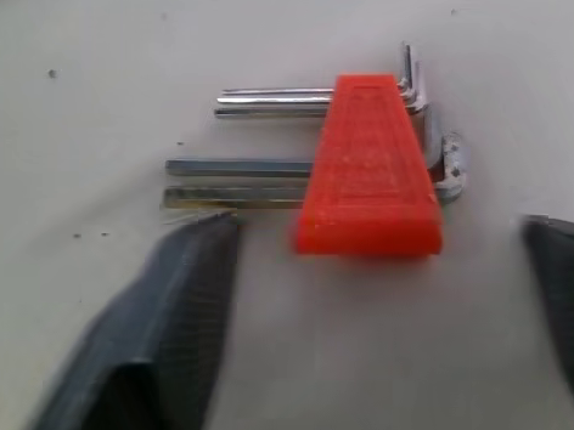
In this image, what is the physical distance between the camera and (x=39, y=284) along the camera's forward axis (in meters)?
0.110

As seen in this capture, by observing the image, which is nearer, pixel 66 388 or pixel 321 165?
pixel 66 388

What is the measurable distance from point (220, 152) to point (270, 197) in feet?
0.069

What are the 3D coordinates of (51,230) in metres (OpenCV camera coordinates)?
(-0.057, 0.004, 0.118)

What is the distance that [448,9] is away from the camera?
0.475 feet

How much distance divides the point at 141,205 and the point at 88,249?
0.052ft

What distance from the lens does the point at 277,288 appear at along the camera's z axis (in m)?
0.104

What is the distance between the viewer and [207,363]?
0.075 m

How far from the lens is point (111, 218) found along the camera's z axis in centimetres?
11.8

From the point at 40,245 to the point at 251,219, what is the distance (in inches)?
1.98

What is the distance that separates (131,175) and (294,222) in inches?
1.75

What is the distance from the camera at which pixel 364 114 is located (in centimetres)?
10.2

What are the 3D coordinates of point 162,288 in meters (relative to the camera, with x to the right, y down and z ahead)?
(-0.018, 0.010, 0.069)

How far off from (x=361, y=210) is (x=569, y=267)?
0.038m

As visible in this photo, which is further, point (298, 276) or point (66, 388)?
point (298, 276)

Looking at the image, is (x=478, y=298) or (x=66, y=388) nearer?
(x=66, y=388)

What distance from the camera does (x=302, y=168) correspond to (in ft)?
0.376

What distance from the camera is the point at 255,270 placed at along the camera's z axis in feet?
0.350

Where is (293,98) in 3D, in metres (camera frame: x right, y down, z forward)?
(0.002, -0.030, 0.124)

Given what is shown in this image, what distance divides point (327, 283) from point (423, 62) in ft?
0.235

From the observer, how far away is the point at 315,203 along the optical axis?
3.76 inches
